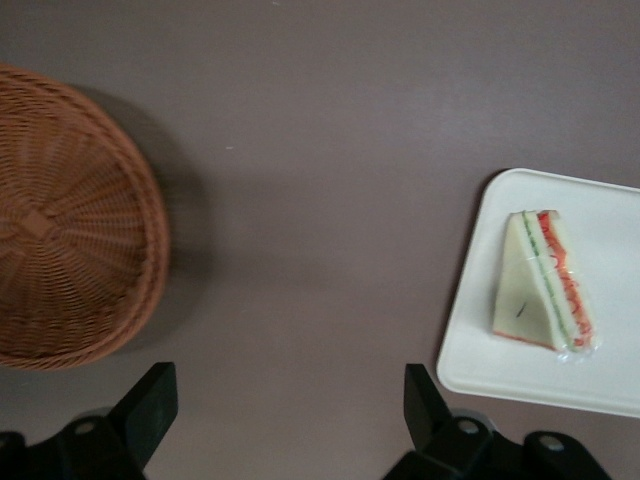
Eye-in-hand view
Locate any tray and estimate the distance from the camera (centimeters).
x=480, y=360, 45.3 cm

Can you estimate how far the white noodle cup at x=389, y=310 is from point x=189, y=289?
white noodle cup not found

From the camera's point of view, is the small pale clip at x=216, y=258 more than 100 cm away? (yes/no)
not in frame

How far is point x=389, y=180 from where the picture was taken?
40.3 cm

